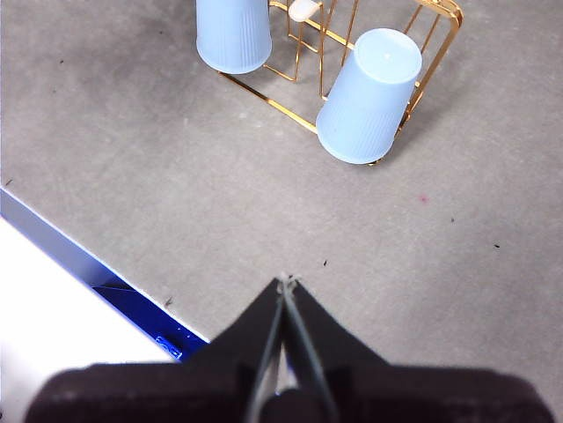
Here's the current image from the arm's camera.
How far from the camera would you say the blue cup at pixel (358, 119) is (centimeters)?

35.4cm

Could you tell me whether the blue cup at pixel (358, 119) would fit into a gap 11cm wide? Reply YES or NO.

YES

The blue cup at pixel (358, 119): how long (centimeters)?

12.6cm

